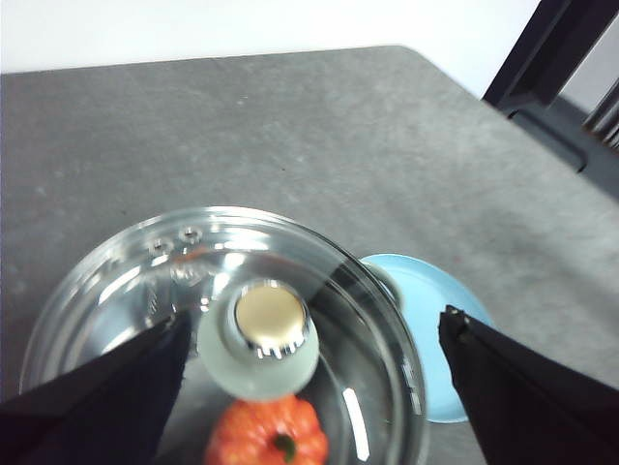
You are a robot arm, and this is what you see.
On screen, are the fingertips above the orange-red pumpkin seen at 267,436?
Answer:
Yes.
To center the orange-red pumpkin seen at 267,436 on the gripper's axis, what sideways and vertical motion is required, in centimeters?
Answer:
Left by 3.2 centimeters, down by 15.0 centimeters.
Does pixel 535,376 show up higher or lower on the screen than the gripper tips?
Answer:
Lower.
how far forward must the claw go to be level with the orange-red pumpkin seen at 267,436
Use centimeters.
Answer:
About 10.5 centimeters.
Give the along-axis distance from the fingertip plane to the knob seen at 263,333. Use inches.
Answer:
About 3.2 inches.
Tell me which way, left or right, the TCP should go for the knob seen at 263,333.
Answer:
Left.
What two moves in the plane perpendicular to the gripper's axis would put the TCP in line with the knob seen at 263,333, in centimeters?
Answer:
Left by 2.8 centimeters, down by 5.8 centimeters.
